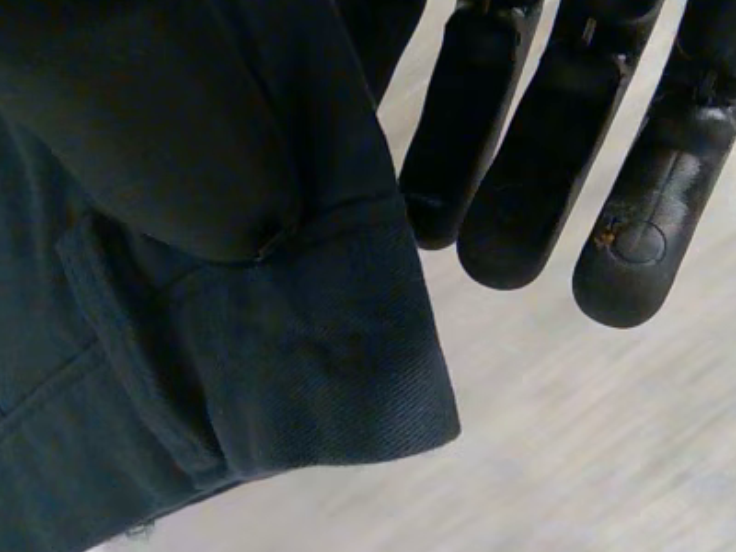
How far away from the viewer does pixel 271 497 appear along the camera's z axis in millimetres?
518

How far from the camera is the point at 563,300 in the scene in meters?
0.506

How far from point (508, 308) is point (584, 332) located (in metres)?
0.055

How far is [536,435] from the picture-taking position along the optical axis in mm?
493

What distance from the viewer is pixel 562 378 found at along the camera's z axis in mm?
497

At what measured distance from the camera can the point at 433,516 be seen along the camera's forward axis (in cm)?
49.6

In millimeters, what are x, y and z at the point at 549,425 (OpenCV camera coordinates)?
(126, 104, 493)

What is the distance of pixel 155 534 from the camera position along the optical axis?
52.9 cm

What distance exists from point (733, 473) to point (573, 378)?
0.122 metres

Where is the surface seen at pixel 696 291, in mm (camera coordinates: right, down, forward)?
(228, 11, 493)

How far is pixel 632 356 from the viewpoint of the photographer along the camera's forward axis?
0.492 meters

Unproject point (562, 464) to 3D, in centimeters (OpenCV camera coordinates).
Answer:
(13.3, 12.9, 48.7)

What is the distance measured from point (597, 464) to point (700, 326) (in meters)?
0.119

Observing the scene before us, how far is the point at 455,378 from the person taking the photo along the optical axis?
0.509 m

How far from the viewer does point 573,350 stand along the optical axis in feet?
1.637
